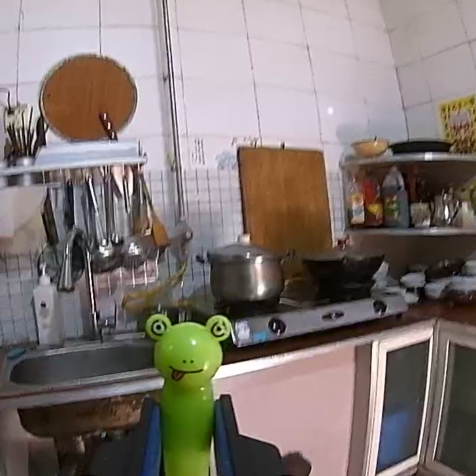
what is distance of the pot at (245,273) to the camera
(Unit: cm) 129.3 cm
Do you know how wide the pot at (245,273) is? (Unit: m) 0.261 m
